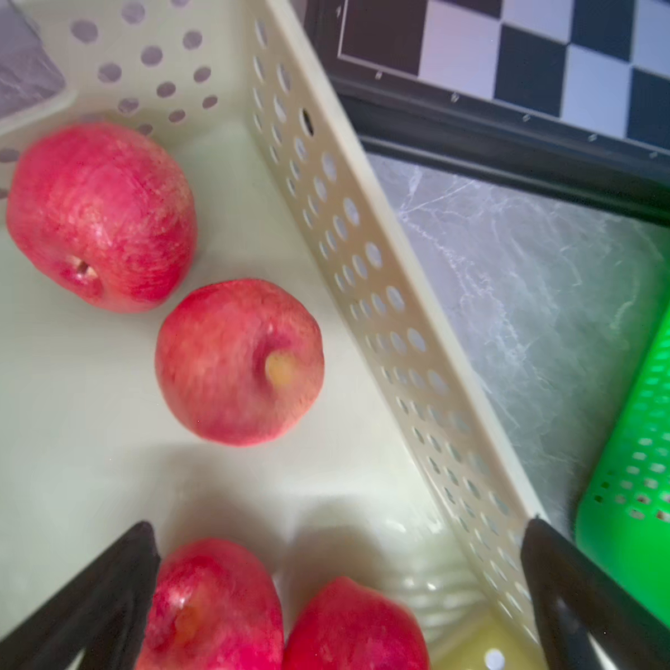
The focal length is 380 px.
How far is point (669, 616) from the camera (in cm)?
12.8
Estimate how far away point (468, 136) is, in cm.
17.7
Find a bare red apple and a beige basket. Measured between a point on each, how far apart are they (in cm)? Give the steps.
Bare red apple: pixel (355, 631), depth ≈ 14.0 cm
Beige basket: pixel (2, 438), depth ≈ 15.9 cm
Gap in the image plane ≈ 16.1 cm
Depth gap = 15.9 - 14.0 = 1.9 cm
Distance = √(gap in the image plane² + depth gap²) = √(16.1² + 1.9²) = 16.2 cm
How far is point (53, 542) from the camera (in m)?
0.161
